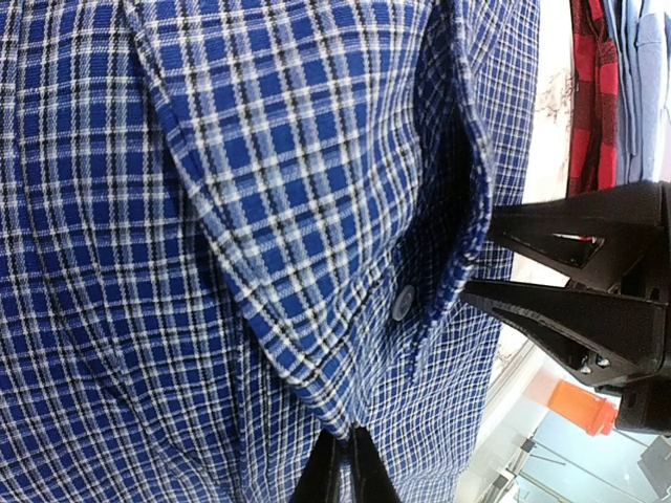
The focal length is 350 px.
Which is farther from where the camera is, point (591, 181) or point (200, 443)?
point (591, 181)

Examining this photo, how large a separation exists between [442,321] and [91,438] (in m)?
0.121

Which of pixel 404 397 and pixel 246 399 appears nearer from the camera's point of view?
pixel 246 399

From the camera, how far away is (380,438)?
13.3 cm

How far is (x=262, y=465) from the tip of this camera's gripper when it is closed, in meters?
0.032

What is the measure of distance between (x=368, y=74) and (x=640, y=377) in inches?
4.68

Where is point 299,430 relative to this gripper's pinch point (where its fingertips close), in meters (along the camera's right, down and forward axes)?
(-0.015, 0.002, 0.012)

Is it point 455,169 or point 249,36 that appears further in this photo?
point 455,169

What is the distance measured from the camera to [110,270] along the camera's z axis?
0.199 feet

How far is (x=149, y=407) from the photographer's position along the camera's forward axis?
0.075 m

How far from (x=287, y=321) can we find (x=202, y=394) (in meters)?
0.034

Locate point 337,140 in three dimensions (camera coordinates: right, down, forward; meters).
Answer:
(-0.001, -0.023, 0.068)

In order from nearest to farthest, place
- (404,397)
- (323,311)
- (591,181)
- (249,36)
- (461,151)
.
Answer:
(249,36) → (323,311) → (461,151) → (404,397) → (591,181)

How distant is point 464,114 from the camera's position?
90mm

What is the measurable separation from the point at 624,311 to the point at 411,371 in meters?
0.080

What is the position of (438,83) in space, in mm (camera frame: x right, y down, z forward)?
(27, -48, 87)

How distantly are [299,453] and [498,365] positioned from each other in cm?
19.8

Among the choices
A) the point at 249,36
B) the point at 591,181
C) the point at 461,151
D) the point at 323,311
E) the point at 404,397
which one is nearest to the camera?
the point at 249,36

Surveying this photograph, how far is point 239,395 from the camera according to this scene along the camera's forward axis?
0.088m

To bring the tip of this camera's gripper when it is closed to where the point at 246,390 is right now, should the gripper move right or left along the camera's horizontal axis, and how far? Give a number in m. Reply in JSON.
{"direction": "left", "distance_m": 0.027}

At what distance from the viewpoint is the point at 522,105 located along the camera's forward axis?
0.133 meters

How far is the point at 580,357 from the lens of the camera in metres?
0.121

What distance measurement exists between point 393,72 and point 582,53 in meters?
0.224

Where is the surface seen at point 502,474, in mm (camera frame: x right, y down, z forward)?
(342, 460, 606)

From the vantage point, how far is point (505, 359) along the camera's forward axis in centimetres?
26.0

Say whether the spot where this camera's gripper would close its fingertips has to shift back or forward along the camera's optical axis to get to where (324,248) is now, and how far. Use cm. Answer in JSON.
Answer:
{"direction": "back", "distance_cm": 1.8}

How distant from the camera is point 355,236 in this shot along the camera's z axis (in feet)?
0.260
